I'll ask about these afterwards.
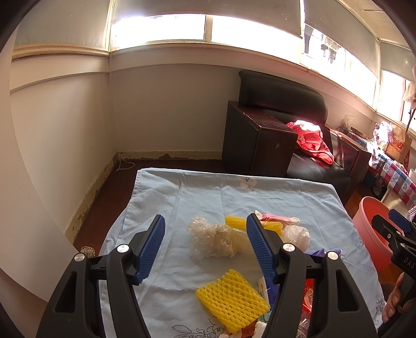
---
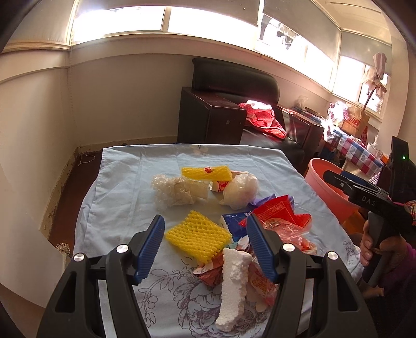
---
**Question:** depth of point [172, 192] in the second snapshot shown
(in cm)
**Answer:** 25.3 cm.

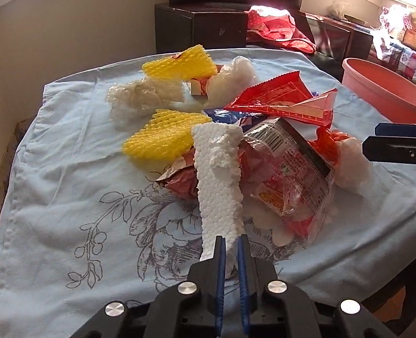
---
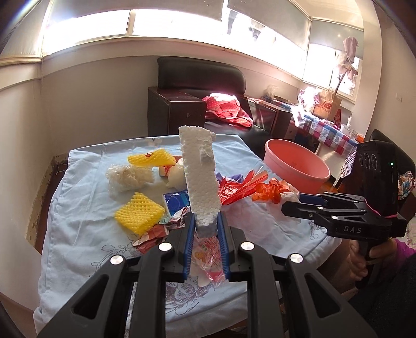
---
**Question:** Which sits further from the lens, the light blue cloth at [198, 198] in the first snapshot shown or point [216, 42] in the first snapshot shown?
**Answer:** Point [216, 42] in the first snapshot shown.

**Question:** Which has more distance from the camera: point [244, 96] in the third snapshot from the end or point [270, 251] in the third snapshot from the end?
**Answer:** Point [244, 96] in the third snapshot from the end.

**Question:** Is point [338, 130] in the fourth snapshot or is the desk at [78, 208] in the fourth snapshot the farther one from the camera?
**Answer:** Point [338, 130] in the fourth snapshot.

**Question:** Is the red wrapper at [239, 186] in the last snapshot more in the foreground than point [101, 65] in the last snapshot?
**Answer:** Yes.

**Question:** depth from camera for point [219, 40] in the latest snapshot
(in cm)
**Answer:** 115.0 cm.

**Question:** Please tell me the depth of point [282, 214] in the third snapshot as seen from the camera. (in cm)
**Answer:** 15.9 cm.

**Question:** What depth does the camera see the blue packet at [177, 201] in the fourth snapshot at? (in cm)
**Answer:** 24.1 cm.

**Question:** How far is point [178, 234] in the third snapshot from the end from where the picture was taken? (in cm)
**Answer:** 20.5 cm.

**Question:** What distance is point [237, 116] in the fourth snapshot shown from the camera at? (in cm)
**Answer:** 117.7 cm.

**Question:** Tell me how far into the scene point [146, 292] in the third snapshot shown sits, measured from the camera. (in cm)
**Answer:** 12.3 cm.

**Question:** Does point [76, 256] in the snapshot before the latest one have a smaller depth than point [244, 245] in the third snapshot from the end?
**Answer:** Yes.

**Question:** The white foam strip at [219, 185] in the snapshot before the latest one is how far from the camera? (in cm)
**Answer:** 14.3 cm.

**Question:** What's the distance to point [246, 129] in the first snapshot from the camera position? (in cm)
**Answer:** 73.5 cm.

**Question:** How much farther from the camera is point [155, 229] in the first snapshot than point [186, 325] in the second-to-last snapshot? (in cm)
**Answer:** 3.5 cm.

